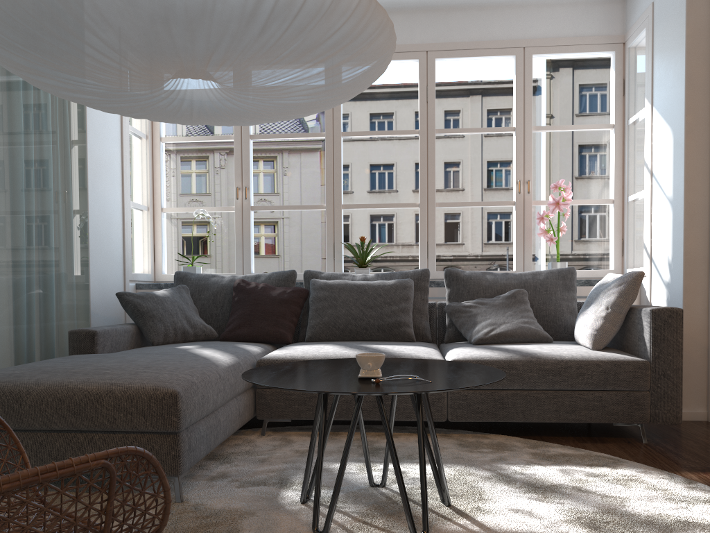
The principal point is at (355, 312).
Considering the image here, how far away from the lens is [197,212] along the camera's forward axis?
4.45 m

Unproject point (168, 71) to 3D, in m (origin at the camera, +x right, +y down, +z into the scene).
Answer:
(-0.60, -0.78, 1.97)

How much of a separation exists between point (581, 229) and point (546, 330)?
51.1 metres

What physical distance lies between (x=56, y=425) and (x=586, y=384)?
228 centimetres

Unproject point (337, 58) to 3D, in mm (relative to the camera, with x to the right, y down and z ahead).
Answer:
(-58, -834, 2015)

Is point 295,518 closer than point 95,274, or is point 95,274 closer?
point 295,518

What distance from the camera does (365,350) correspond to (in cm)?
319

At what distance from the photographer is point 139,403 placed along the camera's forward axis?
6.88 feet

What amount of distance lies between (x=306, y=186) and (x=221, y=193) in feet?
29.4

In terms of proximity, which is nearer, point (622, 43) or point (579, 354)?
point (579, 354)

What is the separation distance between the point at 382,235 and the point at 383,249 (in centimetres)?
135

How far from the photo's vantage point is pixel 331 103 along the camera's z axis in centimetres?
244

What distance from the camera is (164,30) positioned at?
1.73m

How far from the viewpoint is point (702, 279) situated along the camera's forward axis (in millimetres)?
3420

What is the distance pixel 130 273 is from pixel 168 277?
1.40 feet

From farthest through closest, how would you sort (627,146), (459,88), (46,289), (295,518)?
(459,88) > (627,146) > (46,289) > (295,518)

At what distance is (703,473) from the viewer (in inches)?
96.3

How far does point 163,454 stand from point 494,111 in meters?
58.2

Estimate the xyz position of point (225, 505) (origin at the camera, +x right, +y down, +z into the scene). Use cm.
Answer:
(-44, 65, 208)

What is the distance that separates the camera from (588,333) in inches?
124

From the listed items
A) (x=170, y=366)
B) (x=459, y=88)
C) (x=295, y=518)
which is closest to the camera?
(x=295, y=518)

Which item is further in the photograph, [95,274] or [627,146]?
[627,146]

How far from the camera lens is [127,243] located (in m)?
4.22
